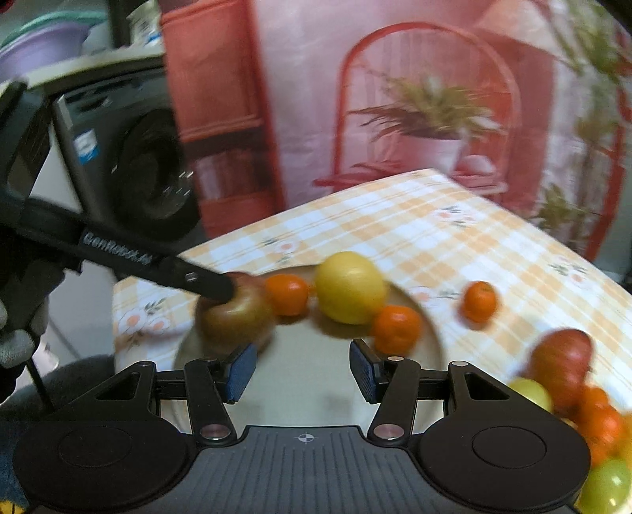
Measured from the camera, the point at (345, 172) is 59 cm away.
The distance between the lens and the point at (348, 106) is 50 cm.
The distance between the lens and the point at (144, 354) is 24 cm.
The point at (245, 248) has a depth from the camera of 36 cm.
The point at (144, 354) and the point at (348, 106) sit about 53 cm from each other.
